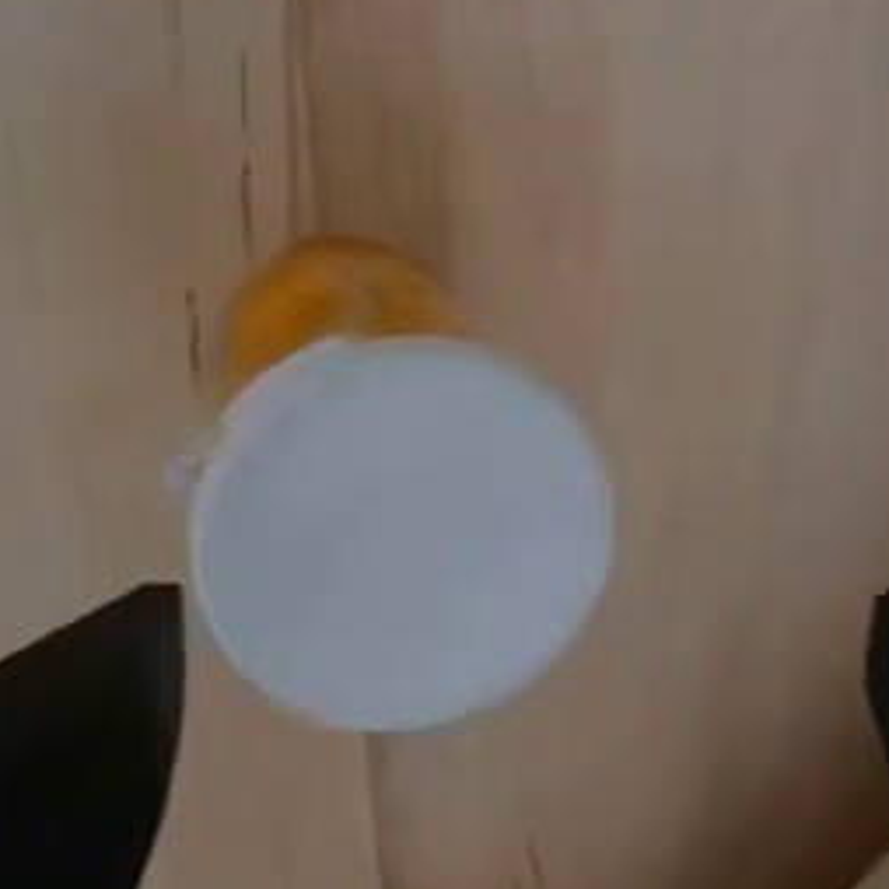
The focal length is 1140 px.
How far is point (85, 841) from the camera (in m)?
0.08
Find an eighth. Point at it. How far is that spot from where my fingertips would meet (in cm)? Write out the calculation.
Where the fingertips would meet: at (550, 649), depth ≈ 11.0 cm
Eighth: at (397, 526), depth ≈ 11.5 cm
Ahead = object depth − fingertip depth = 11.5 − 11.0 = 0.5 cm
Right of the fingertips ≈ -1.5 cm
Down from the fingertips ≈ -1.1 cm
Total distance = √(ahead² + right² + down²) = √(0.5² + (-1.5)² + (-1.1)²) = 1.9 cm
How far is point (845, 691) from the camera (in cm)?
22.5
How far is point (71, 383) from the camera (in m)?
0.17
